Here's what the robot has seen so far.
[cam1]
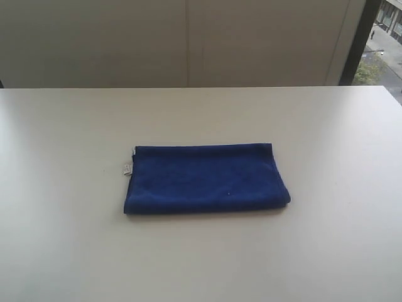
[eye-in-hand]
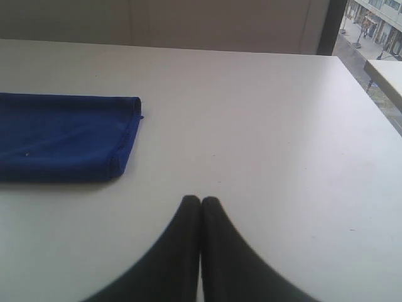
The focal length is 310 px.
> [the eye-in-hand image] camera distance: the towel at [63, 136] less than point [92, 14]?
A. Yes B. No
A
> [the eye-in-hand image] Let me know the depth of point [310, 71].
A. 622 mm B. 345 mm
A
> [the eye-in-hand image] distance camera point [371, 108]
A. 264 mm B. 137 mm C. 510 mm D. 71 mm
C
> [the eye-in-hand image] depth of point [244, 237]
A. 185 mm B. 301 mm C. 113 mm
B
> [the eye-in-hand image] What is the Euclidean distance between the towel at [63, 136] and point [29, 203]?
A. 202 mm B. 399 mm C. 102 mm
C
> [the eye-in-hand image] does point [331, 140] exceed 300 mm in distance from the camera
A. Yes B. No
A
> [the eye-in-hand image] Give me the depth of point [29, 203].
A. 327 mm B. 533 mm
A
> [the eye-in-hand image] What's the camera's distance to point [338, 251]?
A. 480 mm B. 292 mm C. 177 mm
B
